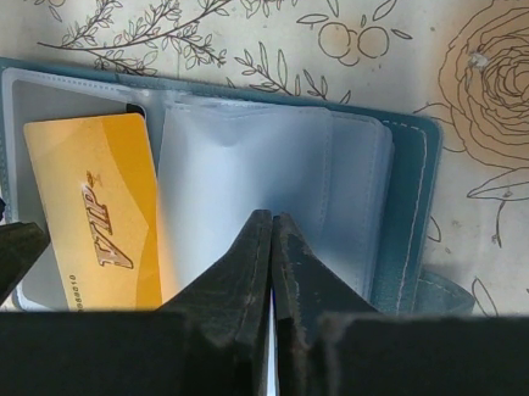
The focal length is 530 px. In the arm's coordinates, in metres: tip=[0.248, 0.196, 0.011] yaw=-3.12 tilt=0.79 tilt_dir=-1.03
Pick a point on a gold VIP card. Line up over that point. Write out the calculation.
Gold VIP card: at (89, 151)
Going straight down, the gripper lands at: (286, 216)
Error right in the picture ≈ -0.061 m
Error up in the picture ≈ 0.017 m
Picture right, in the arm's axes = (cos(yaw), sin(yaw)) = (cos(-3.12), sin(-3.12)) = (-1.000, -0.022)
Picture up, in the arm's axes = (-sin(yaw), cos(yaw)) = (0.022, -1.000)
Move = error right × picture right + error up × picture up = -0.061 × (-1.000, -0.022) + 0.017 × (0.022, -1.000) = (0.061, -0.016) m
New position = tip + move = (0.248, 0.196) + (0.061, -0.016) = (0.309, 0.180) m
Distance to move = √(0.061² + (-0.016)²) = 0.063 m
Lined up before the move (within 0.02 m)? 0.063 ≥ 0.02, so no
